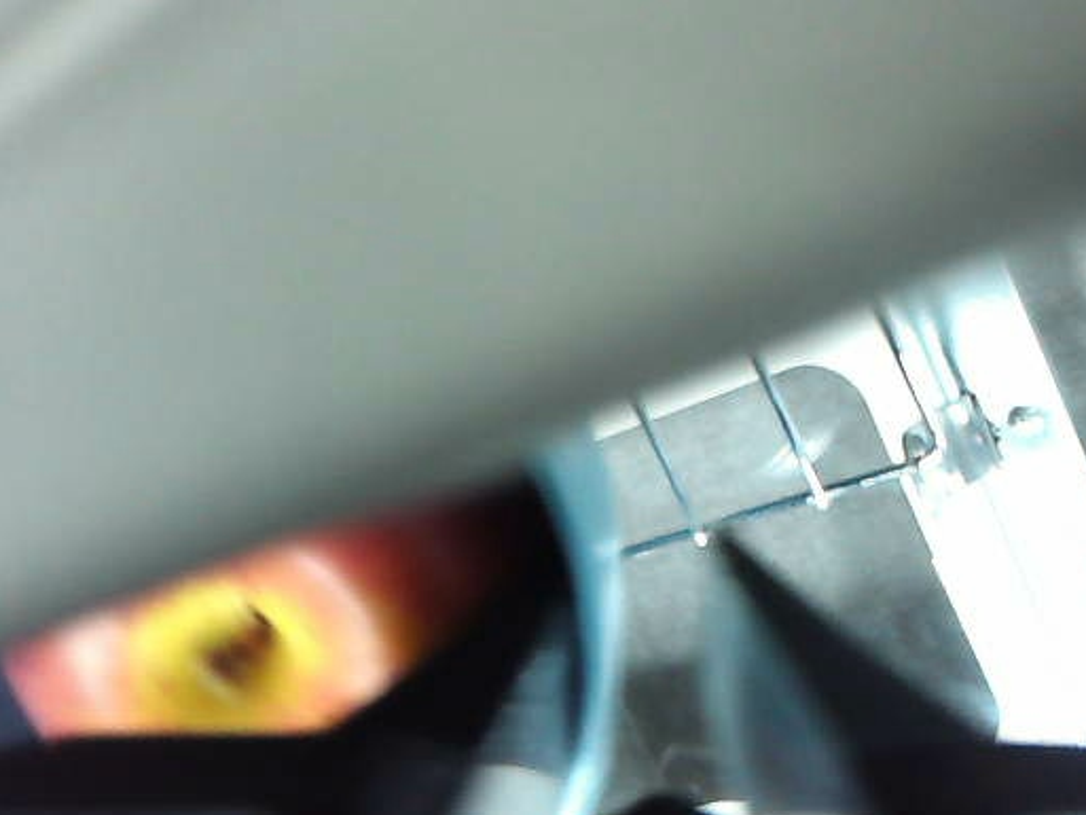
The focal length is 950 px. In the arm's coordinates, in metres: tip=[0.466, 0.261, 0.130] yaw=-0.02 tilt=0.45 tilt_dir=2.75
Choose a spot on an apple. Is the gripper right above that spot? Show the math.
Apple: pixel (212, 642)
Spot straight below the gripper: (832, 391)
Error right in the image: about -0.024 m
Error up in the image: about 0.007 m, ignoring height (the point only appears below the landing spot because of the viewpoint)
Image right, in the arm's axes = (cos(yaw), sin(yaw)) = (cos(-0.02), sin(-0.02)) = (1.000, -0.020)
Image up, in the arm's axes = (-sin(yaw), cos(yaw)) = (0.020, 1.000)
Move = error right * image right + error up * image up = -0.024 * (1.000, -0.020) + 0.007 * (0.020, 1.000) = (-0.024, 0.007) m
New position = tip + move = (0.466, 0.261) + (-0.024, 0.007) = (0.442, 0.268) m
Distance to move = sqrt((-0.024)^2 + 0.007^2) = 0.025 m
Lined up (within 0.02 m)? 0.025 >= 0.02, so no
